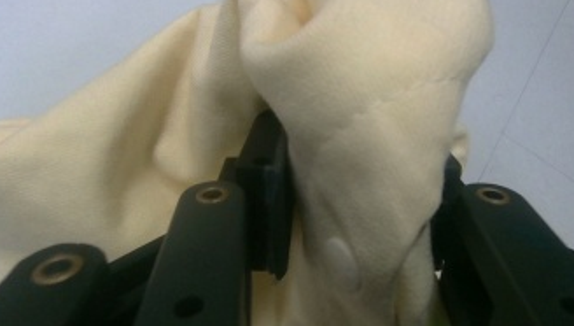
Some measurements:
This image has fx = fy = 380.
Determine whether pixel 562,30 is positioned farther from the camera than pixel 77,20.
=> yes
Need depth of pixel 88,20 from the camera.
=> Its depth is about 21.0 cm.
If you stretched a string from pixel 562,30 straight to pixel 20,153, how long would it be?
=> It's about 30.3 cm.
